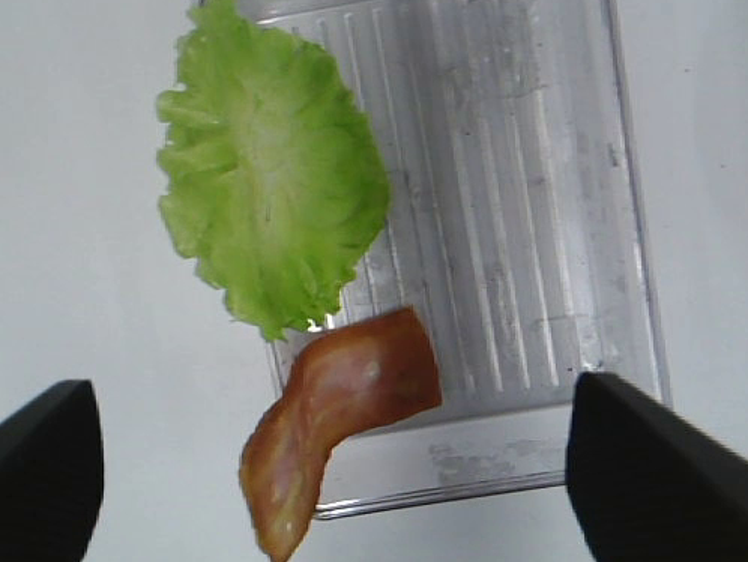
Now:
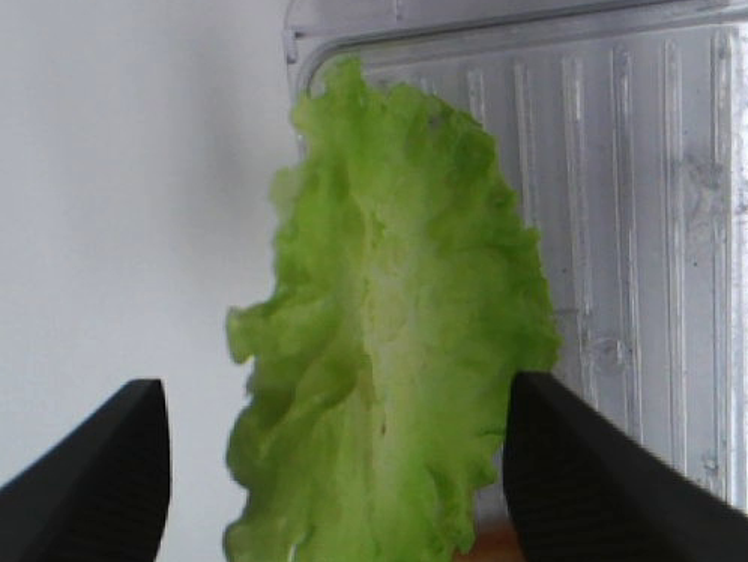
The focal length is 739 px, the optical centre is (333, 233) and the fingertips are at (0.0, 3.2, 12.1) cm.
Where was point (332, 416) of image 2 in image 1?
[225, 180]
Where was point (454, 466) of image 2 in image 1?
[323, 260]
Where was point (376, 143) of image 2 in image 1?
[254, 56]
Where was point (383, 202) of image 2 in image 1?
[263, 90]
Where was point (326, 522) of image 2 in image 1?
[221, 229]
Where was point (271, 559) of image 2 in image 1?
[187, 230]
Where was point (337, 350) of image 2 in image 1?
[225, 144]
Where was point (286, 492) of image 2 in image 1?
[194, 199]
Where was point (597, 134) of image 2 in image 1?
[397, 55]
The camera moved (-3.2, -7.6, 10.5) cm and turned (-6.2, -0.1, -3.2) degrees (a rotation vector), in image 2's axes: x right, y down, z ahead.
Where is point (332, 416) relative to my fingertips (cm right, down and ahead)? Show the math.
Same point in image 1: (225, 180)
Lens distortion: small
Without the rotation = (225, 180) rotated by (6.2, 0.1, 3.2) degrees = (230, 93)
Disparity in y = 93 − 416 = -323 px
Pixels from centre = 93 − 233 = -140 px
Depth = (focal length × move down − pixels from centre × move ahead) / disparity = (739 × (-7.6) − (-140) × 10.5) / (-323) = (-5616.4 − (-1470)) / (-323) = -4146.4 / (-323) = 12.8 cm
Right of the camera = (x − centre x) × depth / focal length = (332 − 333) × 12.8 / 739 = 0.0 cm
Down from the camera = (y − centre y) × depth / focal length = (416 − 233) × 12.8 / 739 = 3.2 cm
From the fingertips = (right, down, depth) − fingertips = (0.0, 3.2, 12.8) − (0.0, 3.2, 12.1) = (0.0, 0.0, 0.7) cm
Between the fingers? maybe
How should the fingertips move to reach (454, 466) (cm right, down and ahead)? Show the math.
Same point in image 1: (323, 260)
Lens distortion: small
Without the rotation = (323, 260) rotated by (6.2, 0.1, 3.2) degrees = (325, 179)
Disparity in y = 179 − 466 = -287 px
Pixels from centre = 179 − 233 = -54 px
Depth = (focal length × move down − pixels from centre × move ahead) / disparity = (739 × (-7.6) − (-54) × 10.5) / (-287) = (-5616.4 − (-567)) / (-287) = -5049.4 / (-287) = 17.6 cm
Right of the camera = (x − centre x) × depth / focal length = (454 − 333) × 17.6 / 739 = 2.9 cm
Down from the camera = (y − centre y) × depth / focal length = (466 − 233) × 17.6 / 739 = 5.5 cm
From the fingertips = (right, down, depth) − fingertips = (2.9, 5.5, 17.6) − (0.0, 3.2, 12.1) = (2.9, 2.3, 5.5) cm
Between the fingers? no
